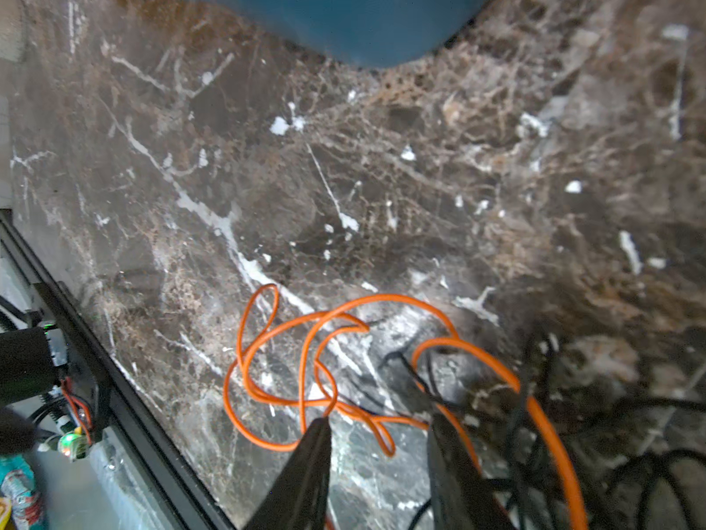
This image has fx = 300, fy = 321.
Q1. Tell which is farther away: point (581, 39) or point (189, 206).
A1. point (189, 206)

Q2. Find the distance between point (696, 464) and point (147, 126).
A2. 29.2 centimeters

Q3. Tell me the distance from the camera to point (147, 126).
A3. 20.8 centimeters

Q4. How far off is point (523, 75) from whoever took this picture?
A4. 7.9 centimeters

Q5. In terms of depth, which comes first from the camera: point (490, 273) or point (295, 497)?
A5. point (295, 497)

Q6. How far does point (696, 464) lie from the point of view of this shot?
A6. 6.4 centimeters

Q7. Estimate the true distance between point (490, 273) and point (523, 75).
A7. 5.4 centimeters

